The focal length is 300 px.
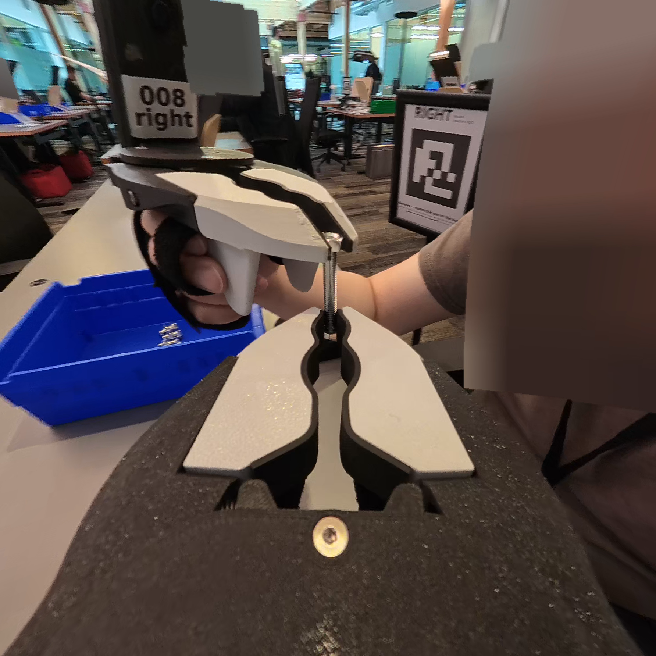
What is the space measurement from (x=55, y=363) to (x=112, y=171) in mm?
415

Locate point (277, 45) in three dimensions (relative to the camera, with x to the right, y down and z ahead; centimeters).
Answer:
(-26.9, -152.6, 161.6)

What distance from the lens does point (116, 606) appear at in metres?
0.042

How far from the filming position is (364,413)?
0.077m

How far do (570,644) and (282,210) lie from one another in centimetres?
12.3

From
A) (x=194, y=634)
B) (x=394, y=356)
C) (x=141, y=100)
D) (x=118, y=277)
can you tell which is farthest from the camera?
(x=118, y=277)

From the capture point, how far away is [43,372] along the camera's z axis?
0.318 m

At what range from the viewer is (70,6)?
190.30 inches

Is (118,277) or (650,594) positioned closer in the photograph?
(650,594)

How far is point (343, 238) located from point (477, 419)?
0.080 meters

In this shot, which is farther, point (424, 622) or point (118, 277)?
point (118, 277)

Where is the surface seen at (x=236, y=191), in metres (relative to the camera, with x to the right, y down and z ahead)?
(-0.037, -0.056, 0.124)

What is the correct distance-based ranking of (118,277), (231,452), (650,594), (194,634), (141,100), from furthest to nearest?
(118,277) → (650,594) → (141,100) → (231,452) → (194,634)

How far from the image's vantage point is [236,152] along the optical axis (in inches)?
7.39

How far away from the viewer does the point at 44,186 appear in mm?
3596

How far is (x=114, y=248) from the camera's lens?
0.860m

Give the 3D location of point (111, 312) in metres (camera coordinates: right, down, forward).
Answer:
(-0.361, -0.026, 0.505)

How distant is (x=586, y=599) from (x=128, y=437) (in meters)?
0.435

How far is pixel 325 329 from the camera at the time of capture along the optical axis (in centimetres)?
12.9

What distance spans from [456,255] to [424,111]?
1.647 feet

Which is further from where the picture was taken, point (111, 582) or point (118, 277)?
point (118, 277)

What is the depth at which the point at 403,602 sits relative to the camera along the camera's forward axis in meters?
0.042

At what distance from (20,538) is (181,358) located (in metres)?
0.212
